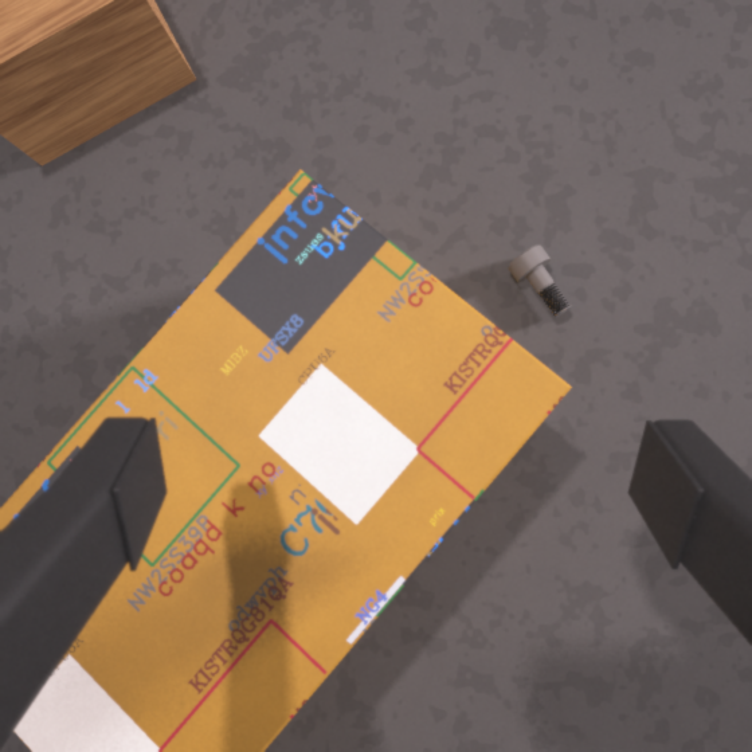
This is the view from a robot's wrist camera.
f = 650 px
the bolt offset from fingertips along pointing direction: 126 mm
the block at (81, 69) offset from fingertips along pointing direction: 172 mm
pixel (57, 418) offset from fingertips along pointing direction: 126 mm
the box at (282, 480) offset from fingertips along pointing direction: 36 mm
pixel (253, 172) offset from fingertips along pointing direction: 179 mm
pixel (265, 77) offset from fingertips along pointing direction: 205 mm
